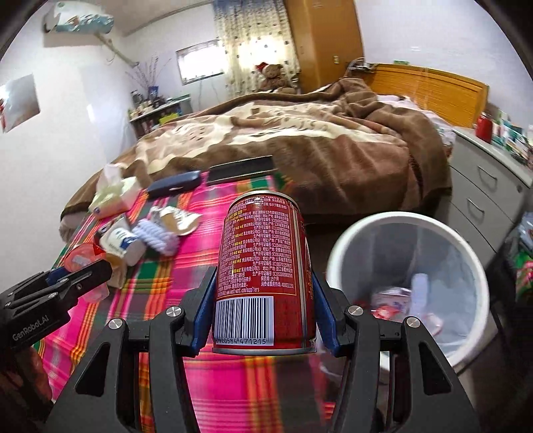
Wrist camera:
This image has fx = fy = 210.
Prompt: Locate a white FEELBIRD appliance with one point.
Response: This image doesn't seem to have a white FEELBIRD appliance in it.

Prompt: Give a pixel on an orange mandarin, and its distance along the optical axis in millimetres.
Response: I don't see any orange mandarin in this image.

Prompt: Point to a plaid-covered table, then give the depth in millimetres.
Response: (187, 266), 270 mm

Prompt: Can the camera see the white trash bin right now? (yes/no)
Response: Yes

